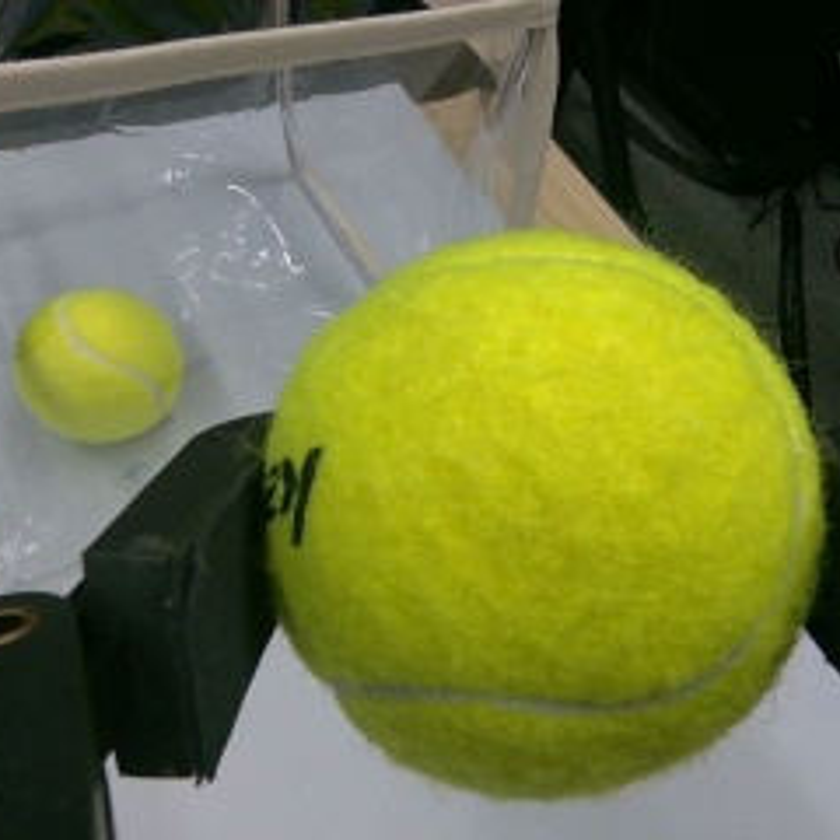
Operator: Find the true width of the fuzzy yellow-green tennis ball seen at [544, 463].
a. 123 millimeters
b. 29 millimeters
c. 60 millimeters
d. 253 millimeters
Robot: c
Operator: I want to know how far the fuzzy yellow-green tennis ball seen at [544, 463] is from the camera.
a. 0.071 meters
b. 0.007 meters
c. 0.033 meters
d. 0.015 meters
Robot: a
